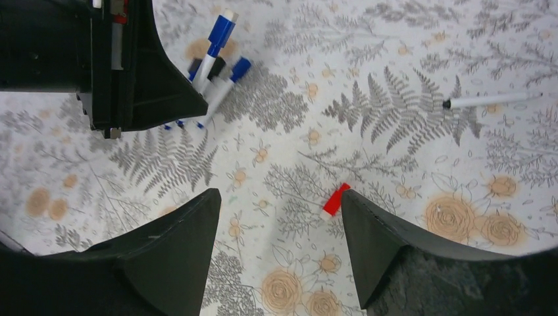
If we only count the gripper's forward direction, how far is the white pen at <475, 101> from the fingertips?

5.5 inches

The white pen at <475, 101>, relative to the gripper: left side or right side?

right

The blue pen cap at <241, 68> sits on which side of the fingers, left or right?

left

